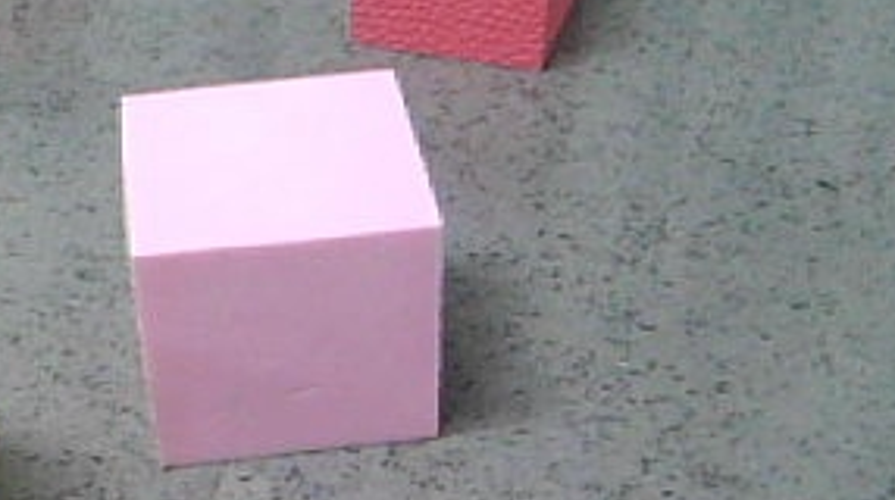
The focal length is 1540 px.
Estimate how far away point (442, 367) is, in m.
0.359
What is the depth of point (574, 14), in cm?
48.2
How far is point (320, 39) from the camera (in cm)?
47.8
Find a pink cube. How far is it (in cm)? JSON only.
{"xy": [283, 217], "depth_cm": 30.6}
